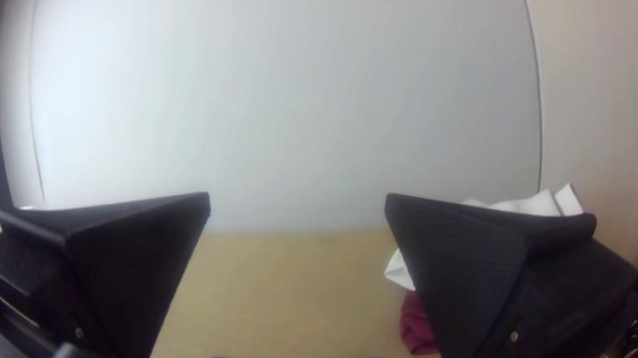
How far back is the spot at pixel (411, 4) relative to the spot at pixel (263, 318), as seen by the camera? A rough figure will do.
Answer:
The gap is 0.21 m.
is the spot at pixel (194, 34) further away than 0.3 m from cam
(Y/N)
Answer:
Y.
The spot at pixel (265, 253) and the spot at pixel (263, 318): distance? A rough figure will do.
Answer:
roughly 0.18 m
